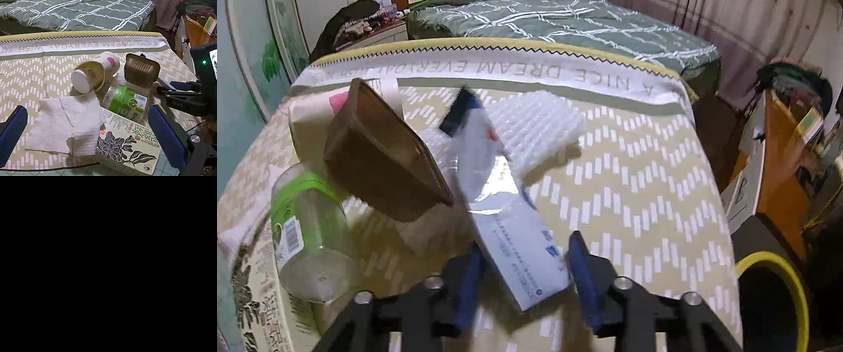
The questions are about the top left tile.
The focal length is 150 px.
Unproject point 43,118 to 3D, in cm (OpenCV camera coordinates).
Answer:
(-11.0, 5.6, 23.4)

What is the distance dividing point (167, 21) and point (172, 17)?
0.15 m

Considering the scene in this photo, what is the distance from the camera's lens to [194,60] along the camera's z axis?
0.20m

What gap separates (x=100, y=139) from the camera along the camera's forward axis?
0.20m

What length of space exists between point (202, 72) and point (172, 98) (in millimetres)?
70

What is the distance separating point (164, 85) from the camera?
0.31 metres

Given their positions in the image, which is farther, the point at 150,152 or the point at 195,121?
the point at 195,121

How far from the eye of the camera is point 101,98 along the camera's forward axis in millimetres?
295

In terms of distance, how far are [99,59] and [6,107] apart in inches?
7.85

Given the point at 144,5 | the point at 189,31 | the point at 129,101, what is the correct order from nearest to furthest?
1. the point at 129,101
2. the point at 189,31
3. the point at 144,5

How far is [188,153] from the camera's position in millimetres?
68

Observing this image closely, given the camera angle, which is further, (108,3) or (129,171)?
(108,3)

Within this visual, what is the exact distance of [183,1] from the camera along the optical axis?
196.3 centimetres

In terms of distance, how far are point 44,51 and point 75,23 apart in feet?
2.16

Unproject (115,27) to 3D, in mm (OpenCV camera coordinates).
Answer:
(55, -412, 963)

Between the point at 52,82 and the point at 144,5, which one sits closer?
the point at 52,82

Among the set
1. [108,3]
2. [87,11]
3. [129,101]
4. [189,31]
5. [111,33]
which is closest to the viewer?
[129,101]

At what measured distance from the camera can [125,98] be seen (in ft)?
0.78

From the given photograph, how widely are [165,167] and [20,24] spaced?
1.29 metres

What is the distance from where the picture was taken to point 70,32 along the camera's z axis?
0.42m

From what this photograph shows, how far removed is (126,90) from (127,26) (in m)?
0.91

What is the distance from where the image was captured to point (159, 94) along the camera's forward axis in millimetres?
320

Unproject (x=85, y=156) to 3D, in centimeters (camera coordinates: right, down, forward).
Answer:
(-3.1, 10.5, 20.6)
